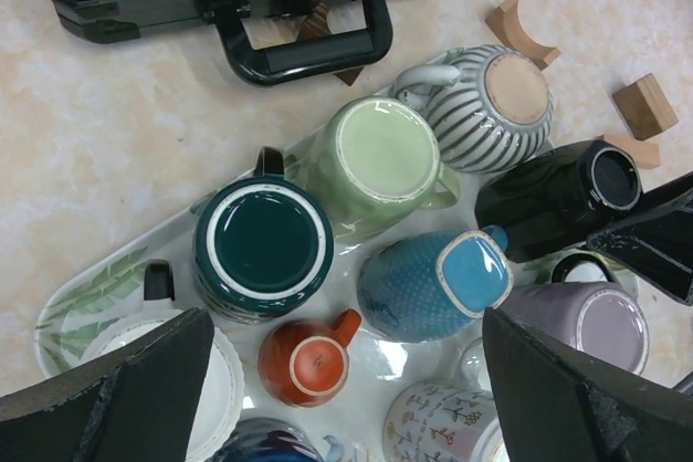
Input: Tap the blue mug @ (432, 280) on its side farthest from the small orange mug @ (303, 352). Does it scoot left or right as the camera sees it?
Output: Left.
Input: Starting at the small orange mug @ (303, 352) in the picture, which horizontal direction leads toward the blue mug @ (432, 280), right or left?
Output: Right.
